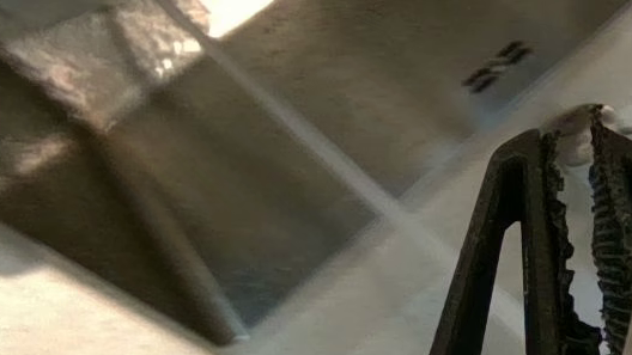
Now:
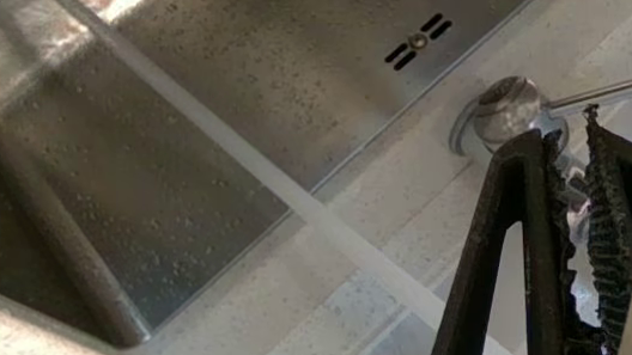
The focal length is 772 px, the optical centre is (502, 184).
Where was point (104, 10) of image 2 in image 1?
[211, 31]
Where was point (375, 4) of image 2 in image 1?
[457, 30]
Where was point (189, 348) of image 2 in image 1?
[279, 349]
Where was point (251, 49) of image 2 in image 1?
[341, 71]
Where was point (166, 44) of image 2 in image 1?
[264, 64]
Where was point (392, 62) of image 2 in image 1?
[470, 86]
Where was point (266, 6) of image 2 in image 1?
[355, 31]
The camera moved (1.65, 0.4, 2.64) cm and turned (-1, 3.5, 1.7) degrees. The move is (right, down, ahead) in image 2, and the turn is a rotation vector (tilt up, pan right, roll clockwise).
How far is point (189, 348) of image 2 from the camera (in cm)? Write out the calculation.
Same point in image 1: (279, 349)
Lens distortion: small
With the camera's turn undone = (279, 349) rotated by (1, -3.5, -1.7) degrees = (233, 345)
Shift in x = 233 - 189 = 44 px
Pixels from centre = 233 - 502 = -269 px
Depth = (focal length × move right - pixels from centre × move ahead) / shift = (772 × 1.65 - (-269) × 2.64) / 44 = (1273.8 - (-710.16)) / 44 = 1983.96 / 44 = 45.1 cm
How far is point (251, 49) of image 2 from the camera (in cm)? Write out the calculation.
Same point in image 1: (341, 71)
Lens distortion: small
With the camera's turn undone = (341, 71) rotated by (1, -3.5, -1.7) degrees = (287, 61)
Shift in x = 287 - 251 = 36 px
Pixels from centre = 287 - 502 = -215 px
Depth = (focal length × move right - pixels from centre × move ahead) / shift = (772 × 1.65 - (-215) × 2.64) / 36 = (1273.8 - (-567.6)) / 36 = 1841.4 / 36 = 51.2 cm
